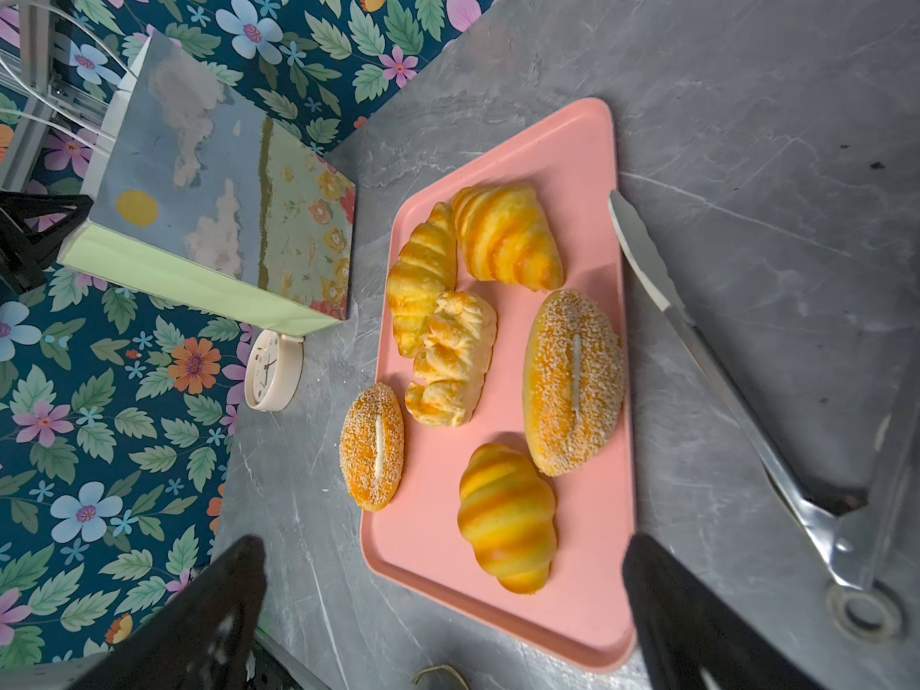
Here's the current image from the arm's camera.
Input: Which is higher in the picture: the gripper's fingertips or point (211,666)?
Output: The gripper's fingertips are higher in the picture.
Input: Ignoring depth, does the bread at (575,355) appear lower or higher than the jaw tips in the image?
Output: In the image, the bread at (575,355) appears higher than the jaw tips.
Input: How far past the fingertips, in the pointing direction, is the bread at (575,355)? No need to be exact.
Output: 14 centimeters ahead.
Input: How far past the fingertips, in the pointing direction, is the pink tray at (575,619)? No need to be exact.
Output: 8 centimeters ahead.
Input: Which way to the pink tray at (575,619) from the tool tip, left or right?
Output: Hmm, right.
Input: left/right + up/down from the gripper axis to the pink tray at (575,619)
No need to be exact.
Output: It's 9 centimeters right and 17 centimeters down in the gripper's frame.
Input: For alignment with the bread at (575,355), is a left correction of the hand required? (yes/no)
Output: No
